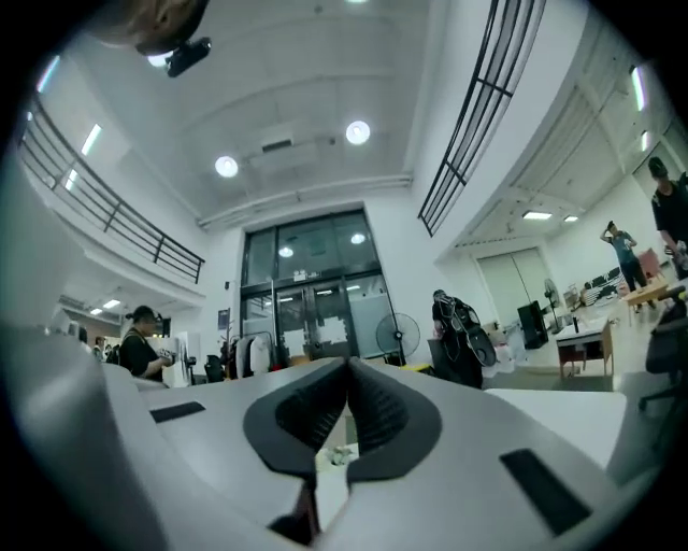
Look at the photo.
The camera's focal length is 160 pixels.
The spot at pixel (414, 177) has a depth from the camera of 159.8in.
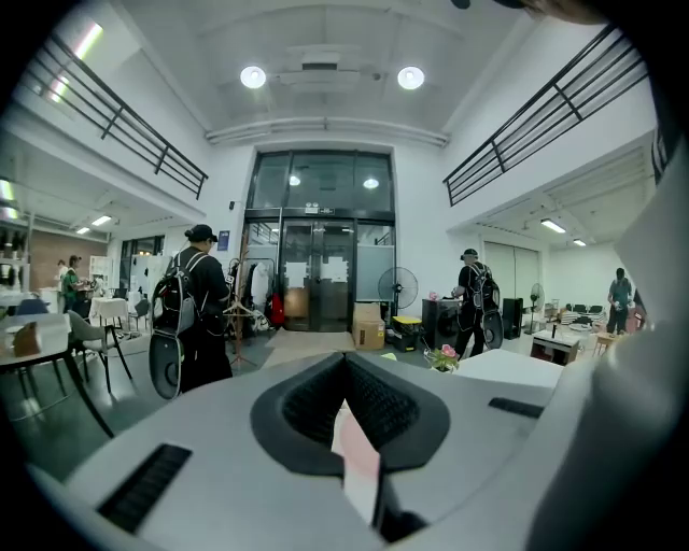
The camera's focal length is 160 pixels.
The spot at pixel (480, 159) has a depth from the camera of 93.7in.
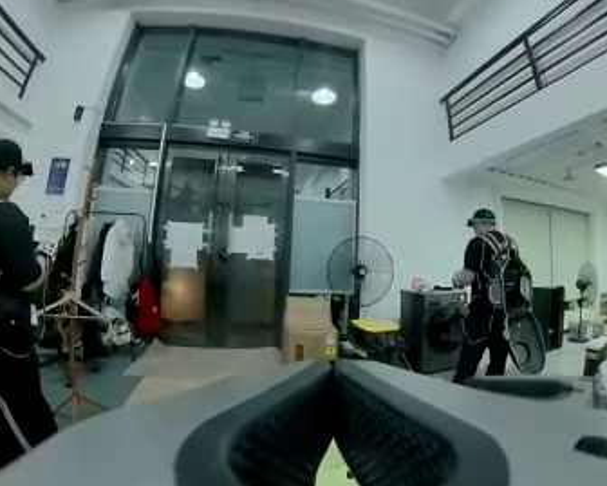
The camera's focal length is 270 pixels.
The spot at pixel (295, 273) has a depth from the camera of 146.4in.
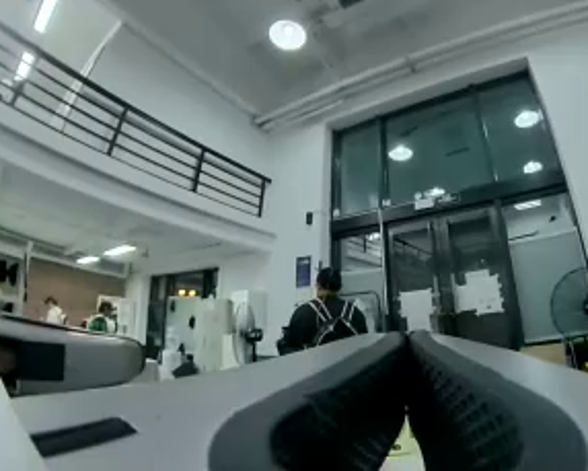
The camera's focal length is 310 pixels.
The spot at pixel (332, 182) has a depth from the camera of 223.7in.
